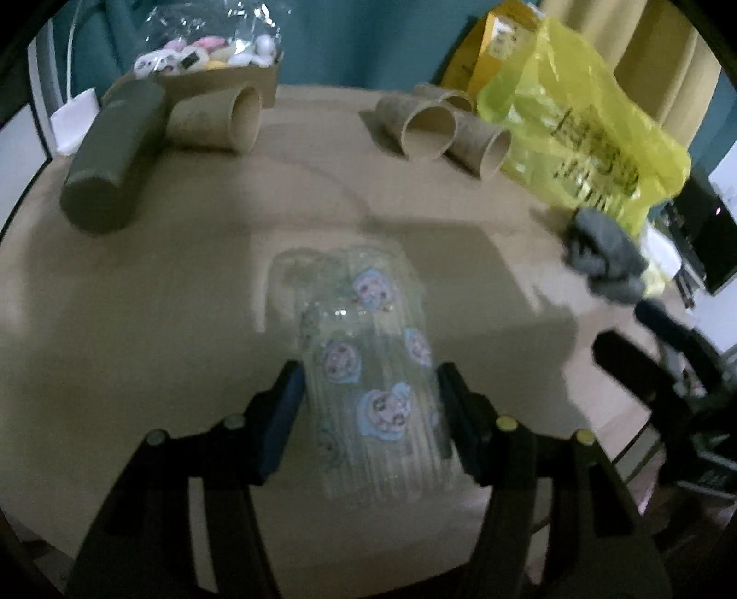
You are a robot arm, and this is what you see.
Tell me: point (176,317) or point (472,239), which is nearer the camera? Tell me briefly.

Looks like point (176,317).

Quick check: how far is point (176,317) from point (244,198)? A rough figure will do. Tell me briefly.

approx 11 cm

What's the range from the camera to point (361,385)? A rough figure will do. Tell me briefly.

8 cm or so.

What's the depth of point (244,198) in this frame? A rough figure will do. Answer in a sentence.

The camera is 21 cm from point (244,198).

